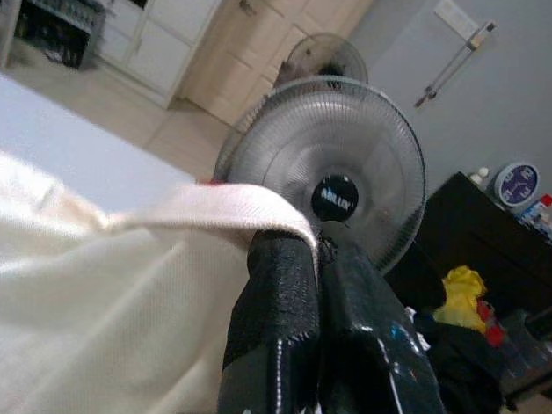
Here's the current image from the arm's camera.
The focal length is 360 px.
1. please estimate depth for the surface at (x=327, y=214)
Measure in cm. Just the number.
75.4
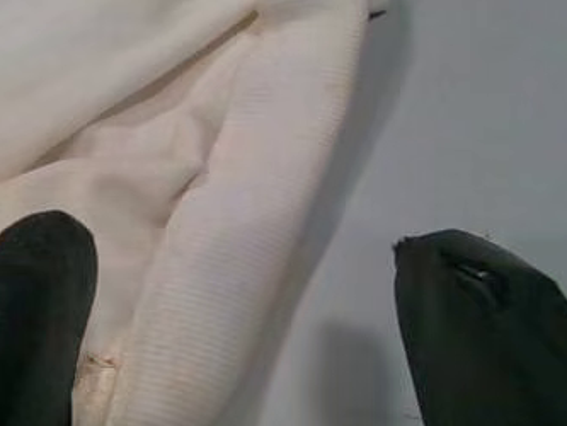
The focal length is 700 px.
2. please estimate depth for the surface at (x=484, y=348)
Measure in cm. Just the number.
7.8
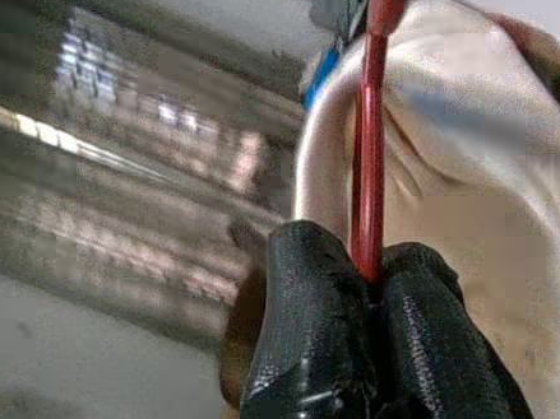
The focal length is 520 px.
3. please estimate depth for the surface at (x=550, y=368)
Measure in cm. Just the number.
19.1
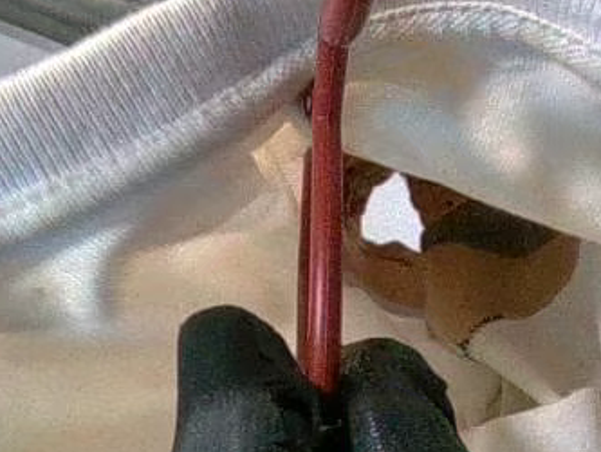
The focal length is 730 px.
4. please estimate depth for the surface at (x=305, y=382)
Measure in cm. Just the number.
7.9
